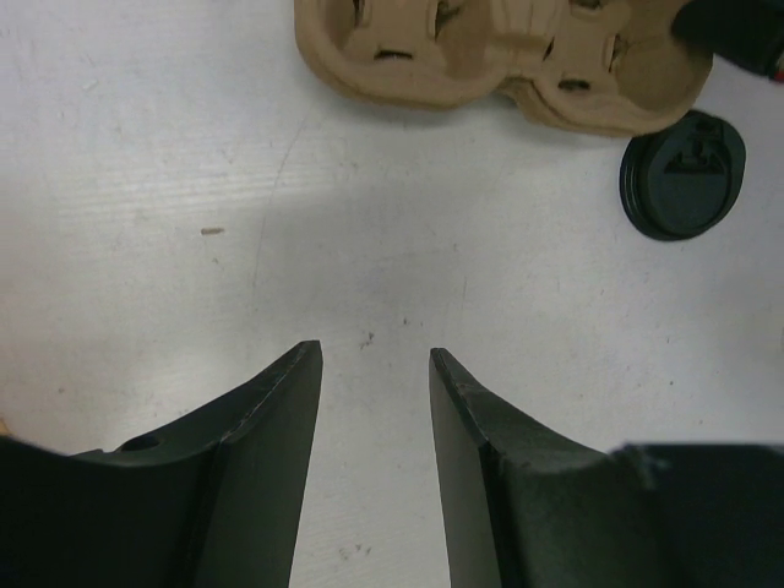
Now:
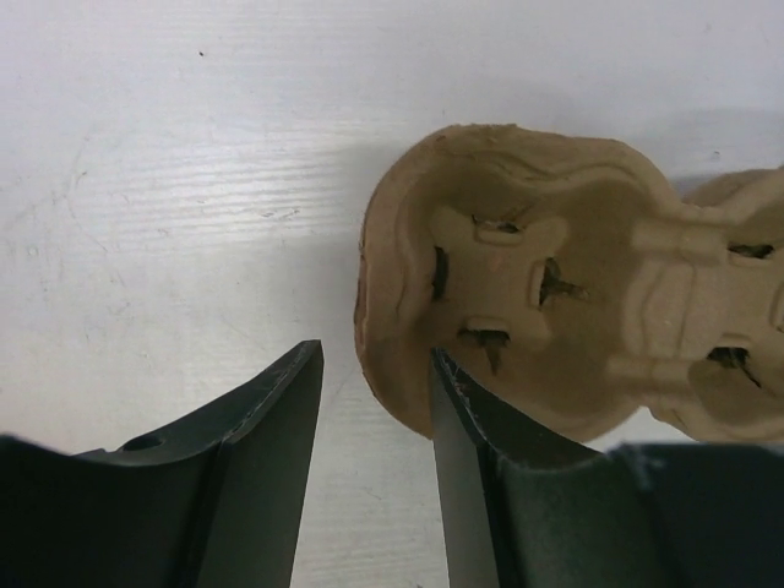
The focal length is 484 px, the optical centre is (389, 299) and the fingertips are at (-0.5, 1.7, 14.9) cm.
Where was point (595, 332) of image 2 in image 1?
[474, 31]
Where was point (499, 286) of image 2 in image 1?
[405, 18]
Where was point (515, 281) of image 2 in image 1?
[417, 14]
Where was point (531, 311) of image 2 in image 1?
[430, 43]
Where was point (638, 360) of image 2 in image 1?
[505, 41]
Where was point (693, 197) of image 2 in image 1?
out of view
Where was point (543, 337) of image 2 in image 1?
[441, 66]
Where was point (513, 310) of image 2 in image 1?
[417, 40]
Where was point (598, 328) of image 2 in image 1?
[476, 27]
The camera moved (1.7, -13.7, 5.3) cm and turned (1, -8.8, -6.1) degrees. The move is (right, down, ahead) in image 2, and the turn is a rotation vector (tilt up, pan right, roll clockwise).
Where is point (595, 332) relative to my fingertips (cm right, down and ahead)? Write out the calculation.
Match in image 1: (474, 31)
Lens distortion: small
With the camera's turn undone = (474, 31) rotated by (-1, 8.8, 6.1) degrees = (581, 45)
Shift in y = 45 - 332 = -287 px
Pixels from centre = 45 - 299 = -254 px
Depth = (focal length * move down - pixels from centre * move ahead) / shift = (484 * (-13.7) - (-254) * 5.3) / (-287) = (-6630.8 - (-1346.2)) / (-287) = -5284.6 / (-287) = 18.4 cm
Right of the camera = (x - centre x) * depth / focal length = (595 - 389) * 18.4 / 484 = 7.8 cm
Down from the camera = (y - centre y) * depth / focal length = (332 - 299) * 18.4 / 484 = 1.3 cm
Offset = (right, down, depth) - fingertips = (7.8, 1.3, 18.4) - (-0.5, 1.7, 14.9) = (8.3, -0.4, 3.5) cm
Is that point where the fingertips would close? no
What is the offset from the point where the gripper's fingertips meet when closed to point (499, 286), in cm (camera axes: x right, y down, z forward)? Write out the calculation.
Match in image 1: (405, 18)
Lens distortion: small
With the camera's turn undone = (405, 18) rotated by (-1, 8.8, 6.1) degrees = (510, 31)
Shift in y = 31 - 286 = -255 px
Pixels from centre = 31 - 299 = -268 px
Depth = (focal length * move down - pixels from centre * move ahead) / shift = (484 * (-13.7) - (-268) * 5.3) / (-255) = (-6630.8 - (-1420.4)) / (-255) = -5210.4 / (-255) = 20.4 cm
Right of the camera = (x - centre x) * depth / focal length = (499 - 389) * 20.4 / 484 = 4.6 cm
Down from the camera = (y - centre y) * depth / focal length = (286 - 299) * 20.4 / 484 = -0.5 cm
Offset = (right, down, depth) - fingertips = (4.6, -0.5, 20.4) - (-0.5, 1.7, 14.9) = (5.1, -2.2, 5.5) cm
Is that point where the fingertips would close? no
